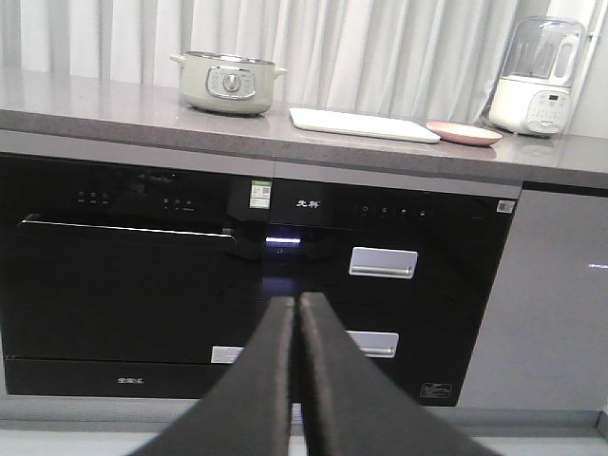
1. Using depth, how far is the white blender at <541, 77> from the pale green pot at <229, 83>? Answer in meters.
1.032 m
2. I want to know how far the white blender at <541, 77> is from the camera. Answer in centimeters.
151.7 cm
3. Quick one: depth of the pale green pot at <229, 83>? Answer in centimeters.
111.8 cm
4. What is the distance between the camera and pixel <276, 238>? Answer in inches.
42.8 in
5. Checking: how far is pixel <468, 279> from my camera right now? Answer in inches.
46.5 in
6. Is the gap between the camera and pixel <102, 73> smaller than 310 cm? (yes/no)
yes
